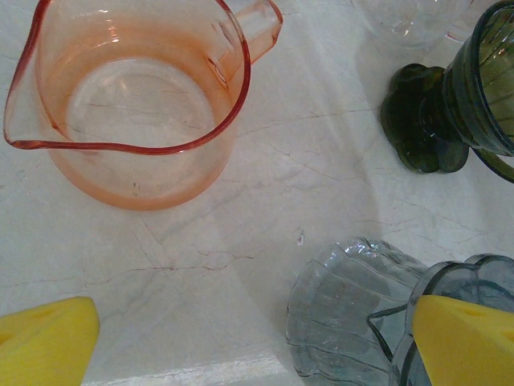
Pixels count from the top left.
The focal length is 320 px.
Check whether the end effector's approach axis comes within 3cm of the ribbed dripper at (353, 314). Write 1 for yes and 0 for no.
Answer: 0
Need to know: does aligning with the green dripper at (450, 105) require a leftward move of the jaws? Write 1 for yes and 0 for no.
Answer: 0
how far do I still have to push forward to be even with the ribbed dripper at (353, 314)
Answer: 4.9cm
